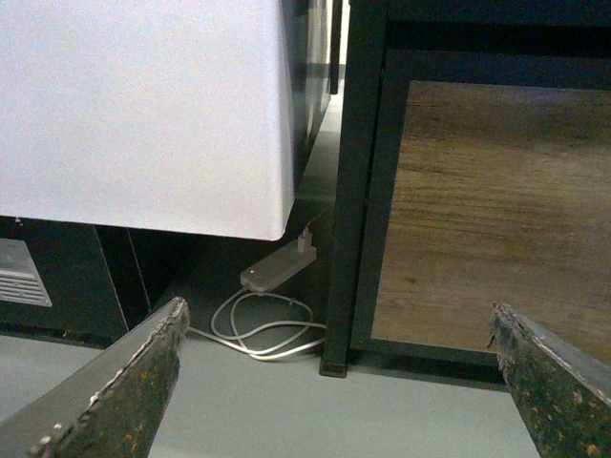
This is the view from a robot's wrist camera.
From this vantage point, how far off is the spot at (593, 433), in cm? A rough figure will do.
7 centimeters.

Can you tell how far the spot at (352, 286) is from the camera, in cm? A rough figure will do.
Close to 59 centimeters.

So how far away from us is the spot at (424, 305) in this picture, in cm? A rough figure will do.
Estimated at 58 centimeters.

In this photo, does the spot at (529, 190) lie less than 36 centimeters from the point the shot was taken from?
nope

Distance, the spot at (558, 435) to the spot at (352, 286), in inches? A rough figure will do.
Close to 20 inches.

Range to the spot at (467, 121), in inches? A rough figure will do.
17 inches.

